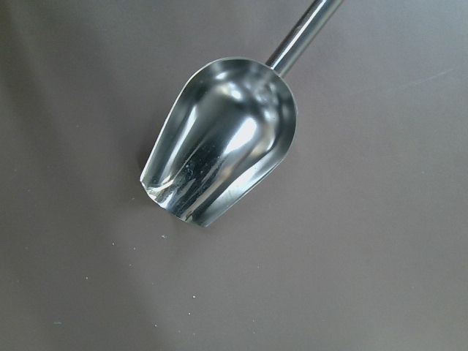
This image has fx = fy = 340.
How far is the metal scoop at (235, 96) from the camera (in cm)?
26.5
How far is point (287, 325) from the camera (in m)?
0.324
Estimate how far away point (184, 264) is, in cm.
30.7
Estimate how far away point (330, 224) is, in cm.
32.4
